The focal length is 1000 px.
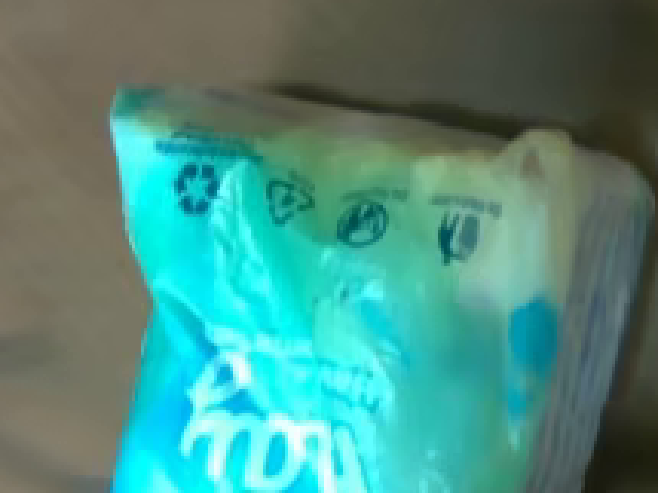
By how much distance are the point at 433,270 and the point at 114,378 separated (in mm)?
69

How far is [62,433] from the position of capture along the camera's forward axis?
0.480 feet

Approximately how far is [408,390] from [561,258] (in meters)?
0.02

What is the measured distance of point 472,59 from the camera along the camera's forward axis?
116mm

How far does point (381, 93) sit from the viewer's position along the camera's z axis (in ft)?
0.40

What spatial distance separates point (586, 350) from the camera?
0.10 m

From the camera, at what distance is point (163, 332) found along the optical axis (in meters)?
0.10

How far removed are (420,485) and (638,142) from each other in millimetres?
49

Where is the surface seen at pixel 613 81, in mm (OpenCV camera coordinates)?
(32, -18, 109)

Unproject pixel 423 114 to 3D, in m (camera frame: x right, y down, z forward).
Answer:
(0.012, -0.016, 0.119)

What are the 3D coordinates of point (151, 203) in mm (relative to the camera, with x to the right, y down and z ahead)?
(-16, -4, 98)

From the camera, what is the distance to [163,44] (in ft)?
0.43

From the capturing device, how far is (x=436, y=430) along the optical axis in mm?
85

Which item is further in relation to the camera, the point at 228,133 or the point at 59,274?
the point at 59,274

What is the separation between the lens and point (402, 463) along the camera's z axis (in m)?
0.09

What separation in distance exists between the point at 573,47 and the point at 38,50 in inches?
2.85

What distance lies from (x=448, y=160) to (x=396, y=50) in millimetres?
35

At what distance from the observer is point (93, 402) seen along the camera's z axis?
0.14m

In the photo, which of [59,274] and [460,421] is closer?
[460,421]

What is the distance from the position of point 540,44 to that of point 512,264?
0.125 feet
